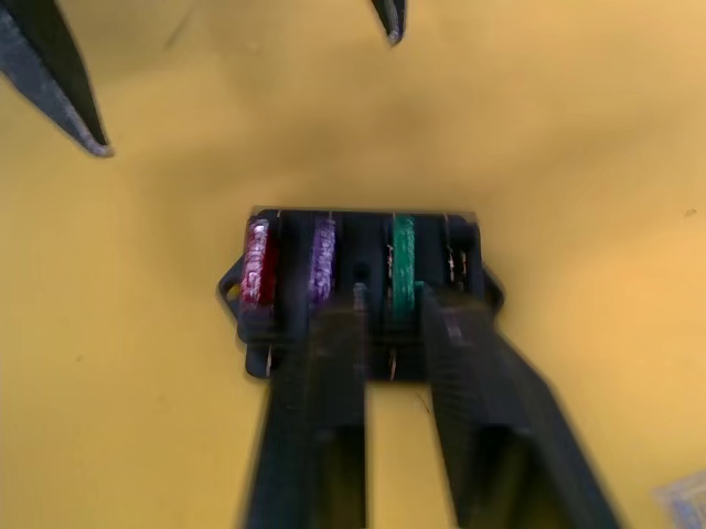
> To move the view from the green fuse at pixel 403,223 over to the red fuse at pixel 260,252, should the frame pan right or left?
left
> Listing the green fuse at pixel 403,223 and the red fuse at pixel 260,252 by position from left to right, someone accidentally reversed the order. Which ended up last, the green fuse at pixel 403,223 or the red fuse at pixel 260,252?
the red fuse
